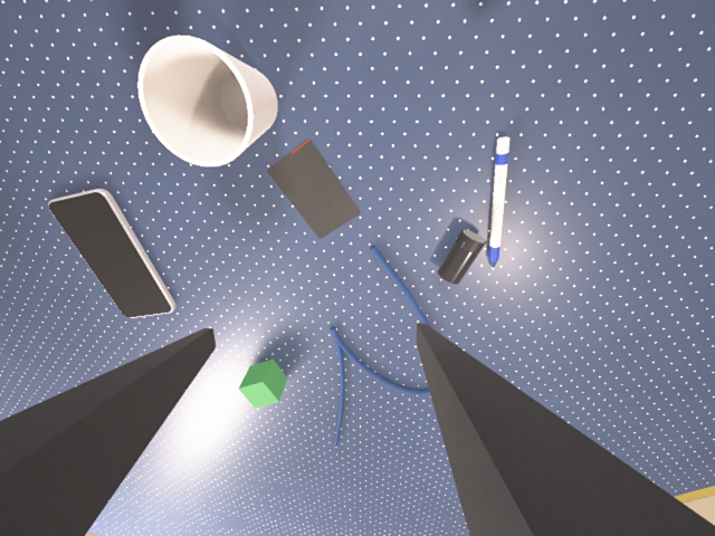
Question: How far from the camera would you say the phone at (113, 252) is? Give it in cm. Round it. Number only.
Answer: 37

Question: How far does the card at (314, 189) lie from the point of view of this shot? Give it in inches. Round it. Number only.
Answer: 12

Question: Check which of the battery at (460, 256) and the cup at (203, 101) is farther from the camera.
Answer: battery

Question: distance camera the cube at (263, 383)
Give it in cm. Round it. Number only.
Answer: 40

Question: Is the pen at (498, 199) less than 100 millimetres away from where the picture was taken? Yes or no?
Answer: No

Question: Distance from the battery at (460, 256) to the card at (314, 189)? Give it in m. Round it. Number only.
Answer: 0.16

